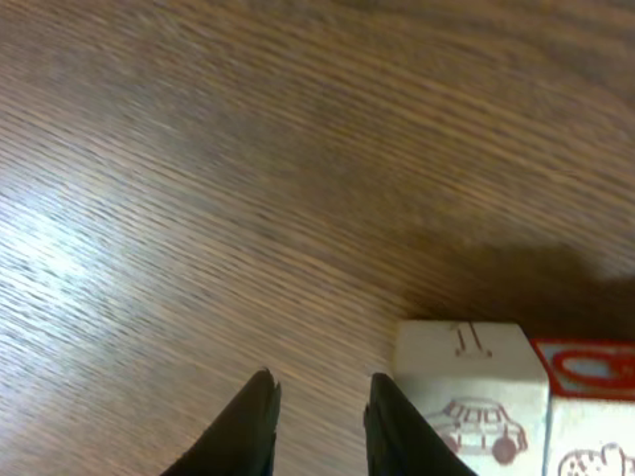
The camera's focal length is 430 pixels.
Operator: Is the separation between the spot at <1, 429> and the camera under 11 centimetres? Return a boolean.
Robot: False
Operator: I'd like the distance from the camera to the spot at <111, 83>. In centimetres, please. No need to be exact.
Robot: 12 centimetres.
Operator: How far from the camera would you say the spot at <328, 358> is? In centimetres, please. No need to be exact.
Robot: 13 centimetres.
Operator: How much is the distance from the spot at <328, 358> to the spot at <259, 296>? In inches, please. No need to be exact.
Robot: 1 inch.
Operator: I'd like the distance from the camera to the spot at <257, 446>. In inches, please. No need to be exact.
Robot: 3 inches.
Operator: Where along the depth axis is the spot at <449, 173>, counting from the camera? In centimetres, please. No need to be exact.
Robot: 11 centimetres.
